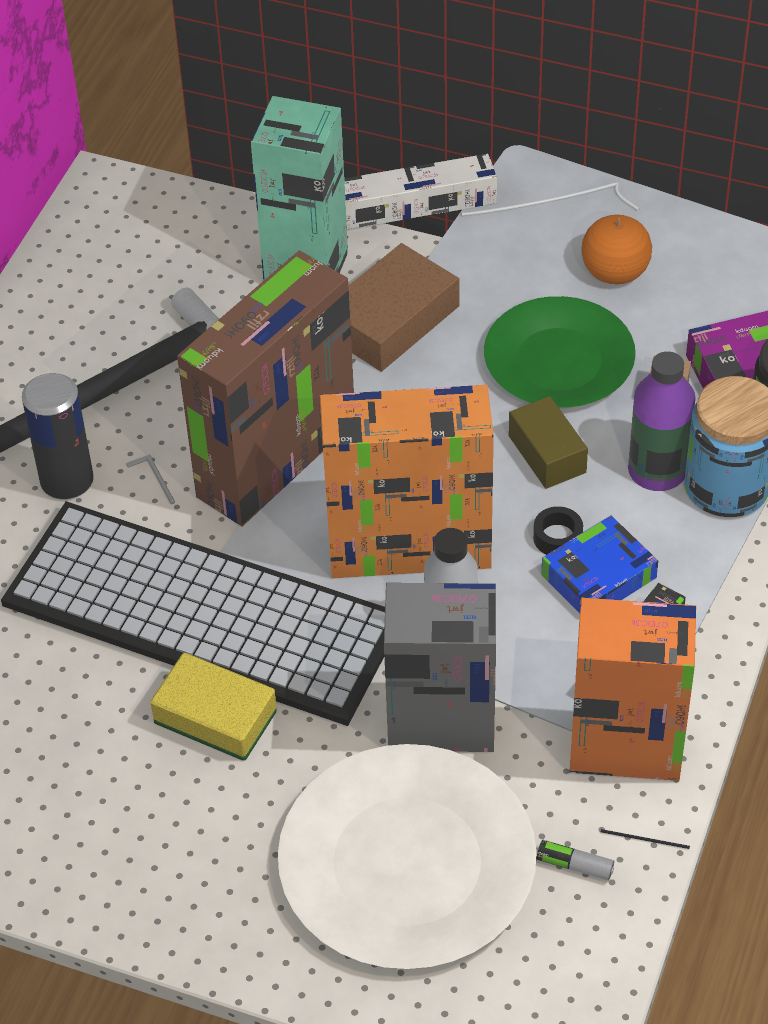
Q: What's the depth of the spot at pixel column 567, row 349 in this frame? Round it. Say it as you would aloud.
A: two hundred forty-four centimetres
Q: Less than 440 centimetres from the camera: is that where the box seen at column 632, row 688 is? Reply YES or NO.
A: YES
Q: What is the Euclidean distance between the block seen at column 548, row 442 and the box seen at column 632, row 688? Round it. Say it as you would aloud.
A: thirty-eight centimetres
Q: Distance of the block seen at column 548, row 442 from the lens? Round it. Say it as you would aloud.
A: two hundred thirty-two centimetres
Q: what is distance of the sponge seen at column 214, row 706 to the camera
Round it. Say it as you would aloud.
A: two hundred fourteen centimetres
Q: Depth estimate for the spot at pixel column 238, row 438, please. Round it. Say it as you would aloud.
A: two hundred twenty-two centimetres
